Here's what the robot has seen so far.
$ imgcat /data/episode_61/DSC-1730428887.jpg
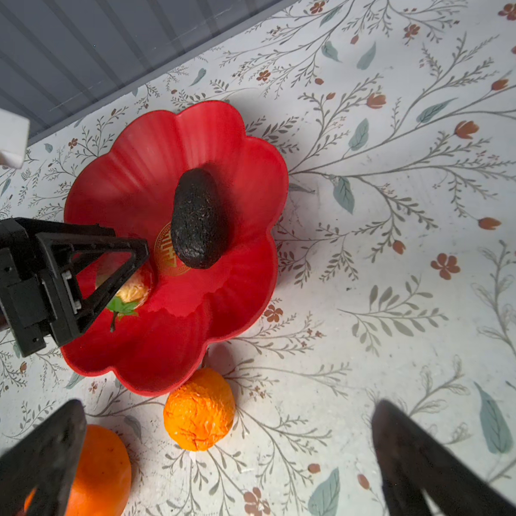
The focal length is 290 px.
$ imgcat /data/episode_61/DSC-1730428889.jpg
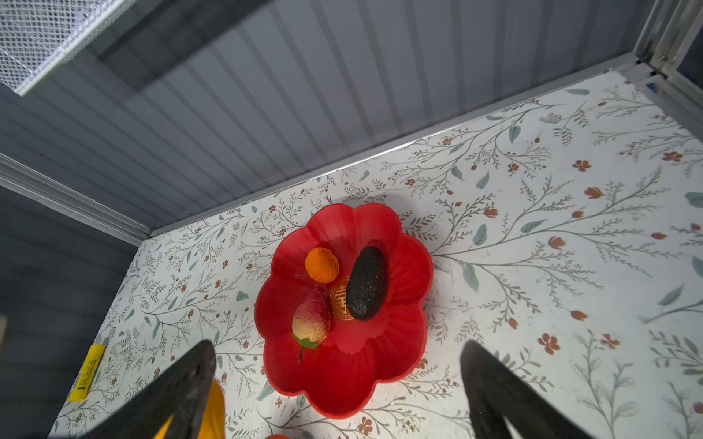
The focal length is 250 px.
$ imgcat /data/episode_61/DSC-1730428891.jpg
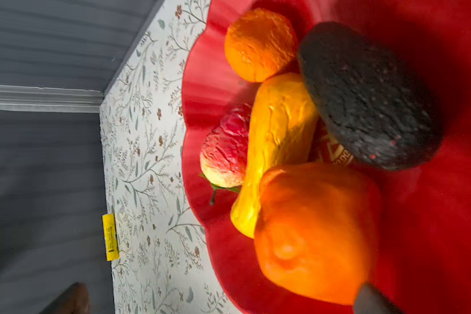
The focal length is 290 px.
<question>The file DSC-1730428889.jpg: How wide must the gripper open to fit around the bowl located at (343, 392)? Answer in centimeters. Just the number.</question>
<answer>24.5</answer>
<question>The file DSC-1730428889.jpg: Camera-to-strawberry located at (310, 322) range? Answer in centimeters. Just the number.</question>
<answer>31.4</answer>
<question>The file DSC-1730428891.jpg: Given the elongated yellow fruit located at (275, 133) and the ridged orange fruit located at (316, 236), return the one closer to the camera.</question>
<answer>ridged orange fruit</answer>
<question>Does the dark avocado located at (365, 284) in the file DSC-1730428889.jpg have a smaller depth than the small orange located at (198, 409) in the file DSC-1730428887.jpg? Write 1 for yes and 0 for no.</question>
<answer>0</answer>
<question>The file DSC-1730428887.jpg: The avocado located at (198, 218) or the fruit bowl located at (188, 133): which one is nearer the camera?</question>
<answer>avocado</answer>
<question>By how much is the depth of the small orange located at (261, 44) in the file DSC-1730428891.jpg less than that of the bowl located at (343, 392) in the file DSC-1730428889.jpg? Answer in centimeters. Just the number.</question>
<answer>7.1</answer>
